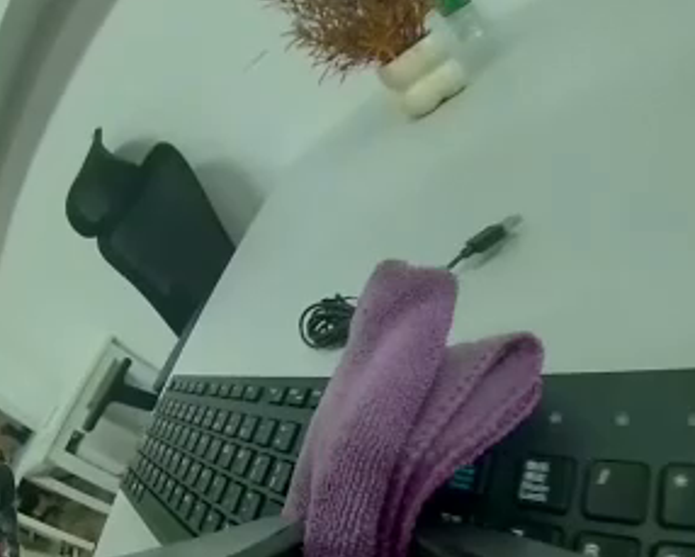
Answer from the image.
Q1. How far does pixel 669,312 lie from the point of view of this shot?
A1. Roughly 10.3 centimetres from the viewpoint.

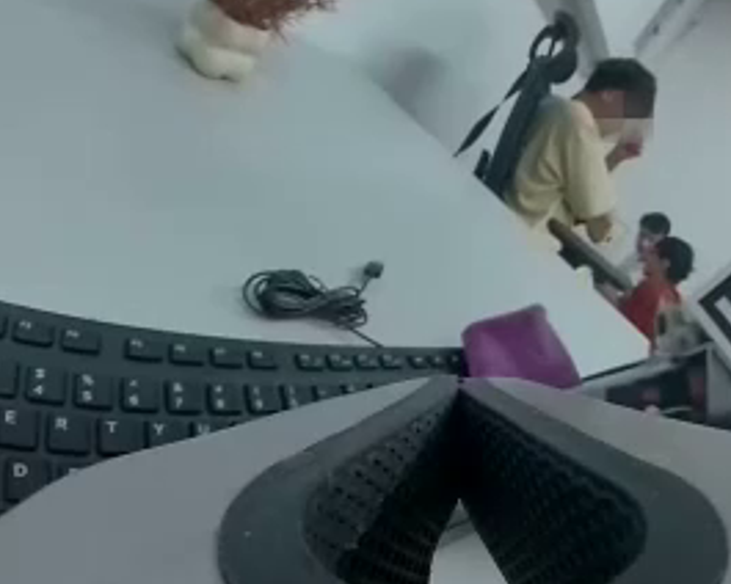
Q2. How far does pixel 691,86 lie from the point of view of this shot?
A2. Roughly 220.5 centimetres from the viewpoint.

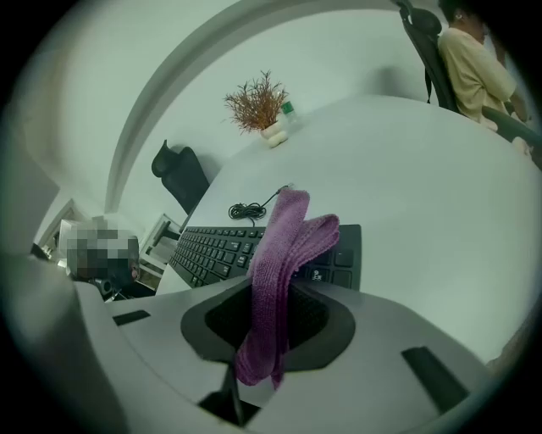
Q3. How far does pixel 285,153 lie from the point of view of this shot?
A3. Roughly 36.9 centimetres from the viewpoint.

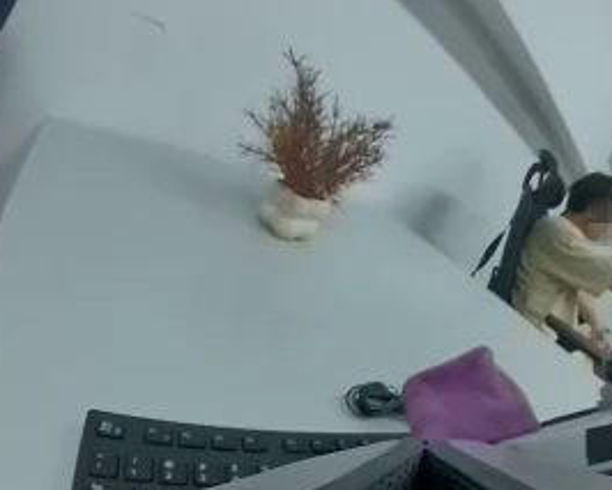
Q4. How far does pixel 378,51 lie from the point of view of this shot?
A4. Roughly 90.0 centimetres from the viewpoint.

